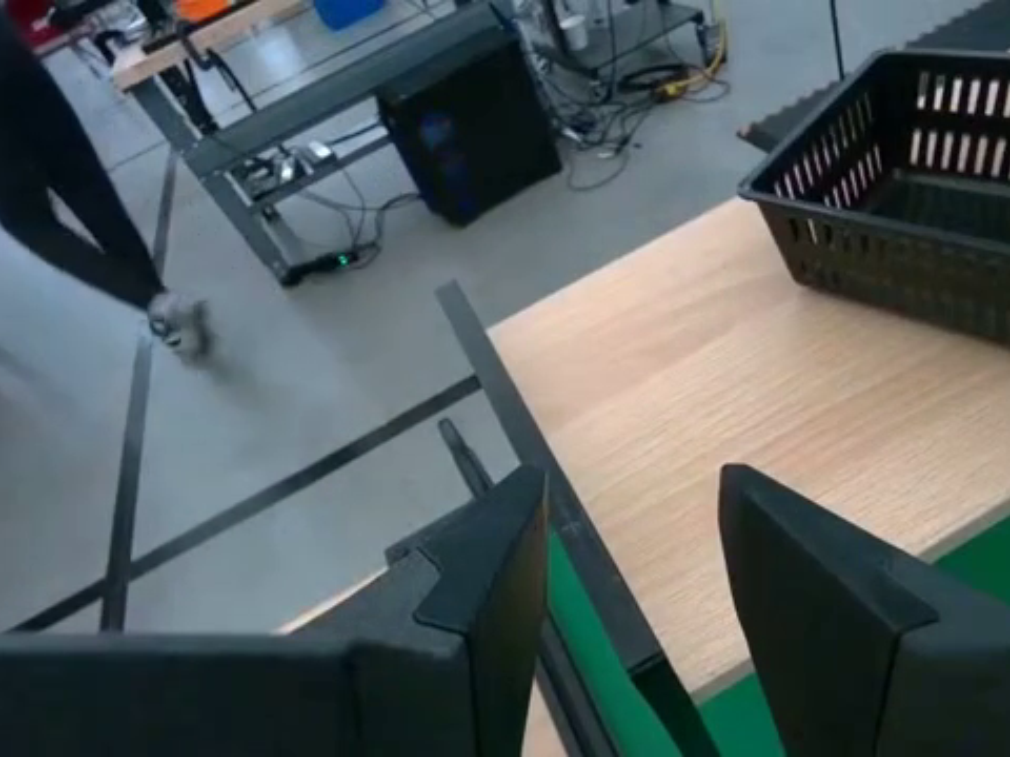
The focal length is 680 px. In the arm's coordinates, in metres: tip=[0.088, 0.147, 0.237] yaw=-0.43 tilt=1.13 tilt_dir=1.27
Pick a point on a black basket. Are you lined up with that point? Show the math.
Black basket: at (996, 196)
Going straight down, the gripper lands at: (727, 728)
Offset right in the picture ≈ 0.149 m
Offset up in the picture ≈ 0.198 m
Picture right, in the arm's axes = (cos(yaw), sin(yaw)) = (cos(-0.43), sin(-0.43)) = (0.909, -0.417)
Picture up, in the arm's axes = (-sin(yaw), cos(yaw)) = (0.417, 0.909)
Move = offset right × picture right + offset up × picture up = 0.149 × (0.909, -0.417) + 0.198 × (0.417, 0.909) = (0.218, 0.118) m
Goal = tip + move = (0.088, 0.147) + (0.218, 0.118) = (0.306, 0.265) m
Length of the move = √(0.218² + 0.118²) = 0.248 m
Lined up (within 0.02 m)? 0.248 ≥ 0.02, so no
